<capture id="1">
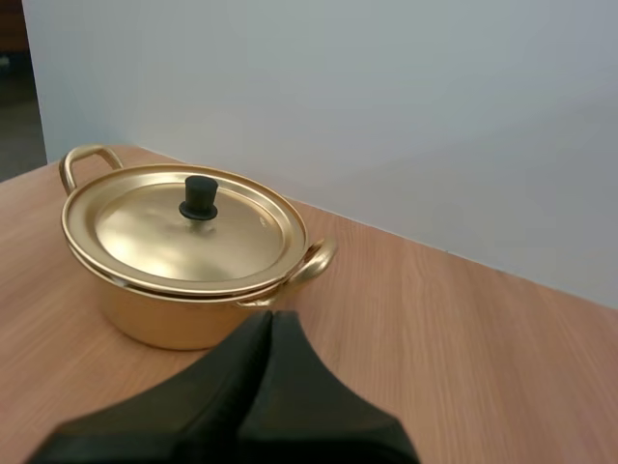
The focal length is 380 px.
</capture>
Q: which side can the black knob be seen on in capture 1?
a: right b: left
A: b: left
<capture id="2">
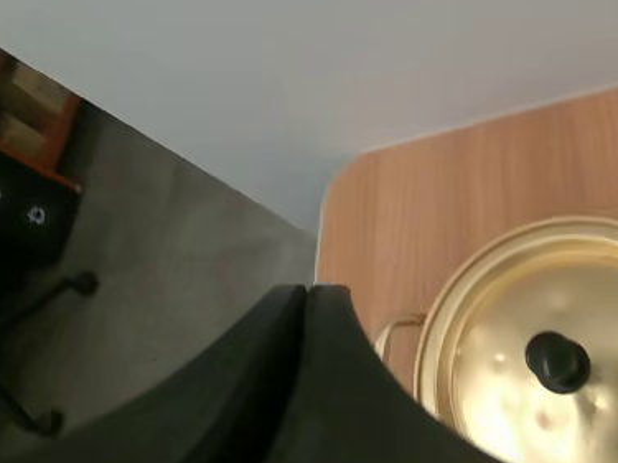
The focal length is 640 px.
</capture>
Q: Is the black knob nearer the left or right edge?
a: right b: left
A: a: right
